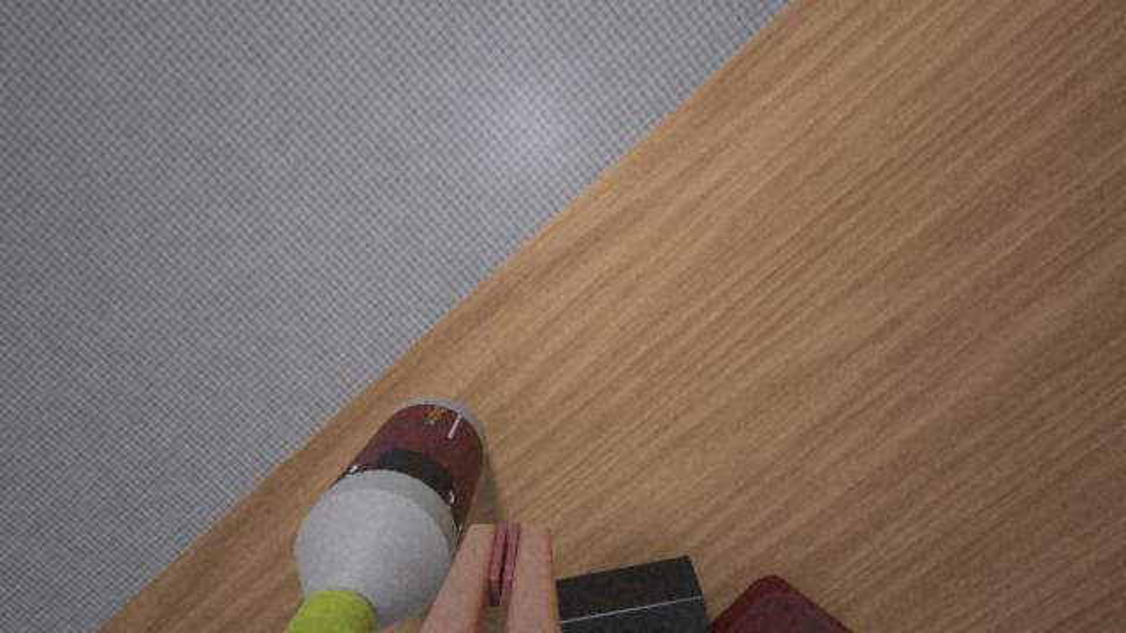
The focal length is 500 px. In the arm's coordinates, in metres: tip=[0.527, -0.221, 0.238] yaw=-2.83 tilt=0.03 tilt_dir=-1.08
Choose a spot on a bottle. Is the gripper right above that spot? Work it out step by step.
Bottle: pixel (391, 521)
Going straight down, the gripper lands at: (546, 313)
Gap right in the picture ≈ -0.062 m
Gap up in the picture ≈ -0.065 m
Picture right, in the arm's axes = (cos(yaw), sin(yaw)) = (cos(-2.83), sin(-2.83)) = (-0.952, -0.307)
Picture up, in the arm's axes = (-sin(yaw), cos(yaw)) = (0.307, -0.952)
Move = gap right · picture right + gap up · picture up = -0.062 · (-0.952, -0.307) + (-0.065) · (0.307, -0.952) = (0.039, 0.081) m
Goal = tip + move = (0.527, -0.221) + (0.039, 0.081) = (0.566, -0.140) m
Distance to move = √(0.039² + 0.081²) = 0.090 m
Lined up (within 0.02 m)? 0.090 ≥ 0.02, so no
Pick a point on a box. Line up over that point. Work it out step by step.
Box: pixel (634, 600)
Going straight down, the gripper lands at: (546, 313)
Gap right in the picture ≈ 0.058 m
Gap up in the picture ≈ -0.183 m
Picture right, in the arm's axes = (cos(yaw), sin(yaw)) = (cos(-2.83), sin(-2.83)) = (-0.952, -0.307)
Picture up, in the arm's axes = (-sin(yaw), cos(yaw)) = (0.307, -0.952)
Move = gap right · picture right + gap up · picture up = 0.058 · (-0.952, -0.307) + (-0.183) · (0.307, -0.952) = (-0.111, 0.156) m
Goal = tip + move = (0.527, -0.221) + (-0.111, 0.156) = (0.416, -0.065) m
Distance to move = √((-0.111)² + 0.156²) = 0.191 m
Lined up to begin with (within 0.02 m)? 0.191 ≥ 0.02, so no
